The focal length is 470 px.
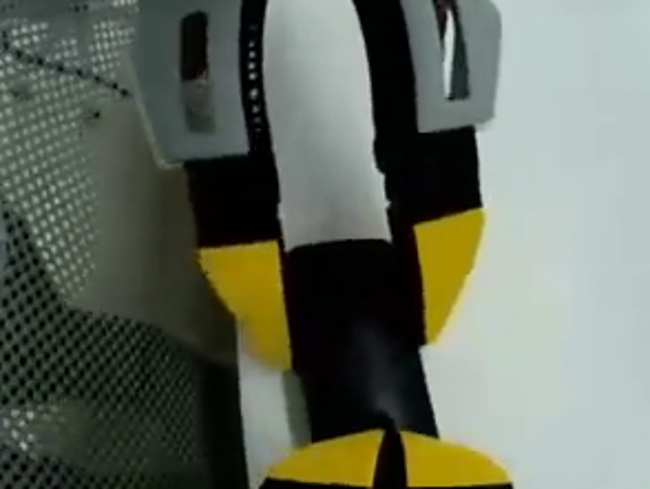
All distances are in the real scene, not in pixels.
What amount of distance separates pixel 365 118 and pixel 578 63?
4.82 inches

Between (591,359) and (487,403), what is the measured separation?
43mm

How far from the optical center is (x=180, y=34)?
0.089 m

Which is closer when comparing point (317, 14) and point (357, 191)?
point (357, 191)

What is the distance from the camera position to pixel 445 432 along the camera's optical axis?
0.444ft

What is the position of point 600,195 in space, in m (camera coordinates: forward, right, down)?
(0.170, 0.114, -0.019)

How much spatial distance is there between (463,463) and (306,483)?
0.031 meters

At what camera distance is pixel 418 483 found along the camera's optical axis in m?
0.078

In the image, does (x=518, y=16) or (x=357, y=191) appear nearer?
(x=357, y=191)

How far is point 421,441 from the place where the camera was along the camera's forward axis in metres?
0.099

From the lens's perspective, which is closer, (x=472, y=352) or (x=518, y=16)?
(x=472, y=352)

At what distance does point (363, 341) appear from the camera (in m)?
0.131

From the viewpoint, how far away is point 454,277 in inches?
4.90

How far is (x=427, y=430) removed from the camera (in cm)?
12.9

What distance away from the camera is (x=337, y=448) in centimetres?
10.0

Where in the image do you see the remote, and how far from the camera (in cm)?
(346,341), 13.1 cm

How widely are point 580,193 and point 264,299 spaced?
0.443 ft

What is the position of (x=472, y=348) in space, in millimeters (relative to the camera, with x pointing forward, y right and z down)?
(146, 48, 35)
